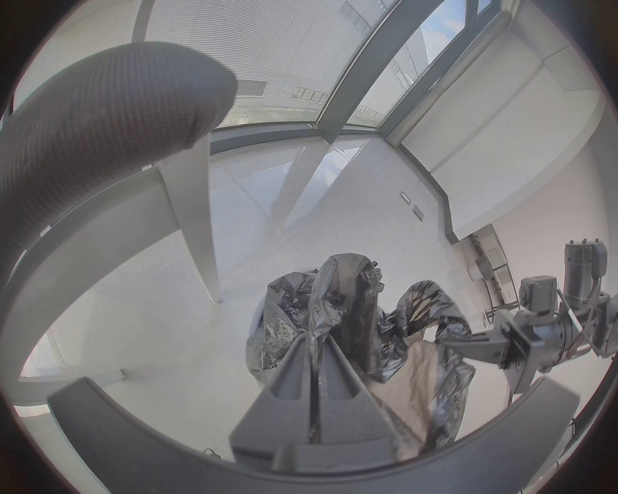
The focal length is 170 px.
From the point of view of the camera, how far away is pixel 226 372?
0.322 metres

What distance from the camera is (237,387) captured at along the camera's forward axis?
0.316m

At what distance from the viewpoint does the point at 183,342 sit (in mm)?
307

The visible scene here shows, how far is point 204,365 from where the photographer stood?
1.002ft

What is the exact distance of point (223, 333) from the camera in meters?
0.362

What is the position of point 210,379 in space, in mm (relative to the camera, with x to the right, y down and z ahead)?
(-235, 311, 296)

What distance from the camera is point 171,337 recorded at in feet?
0.974

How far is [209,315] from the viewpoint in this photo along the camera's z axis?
14.30 inches

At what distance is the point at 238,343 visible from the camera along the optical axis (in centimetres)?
36.8

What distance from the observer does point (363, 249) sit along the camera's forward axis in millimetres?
739

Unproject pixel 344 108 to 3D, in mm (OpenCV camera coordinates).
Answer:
(234, -917, 884)
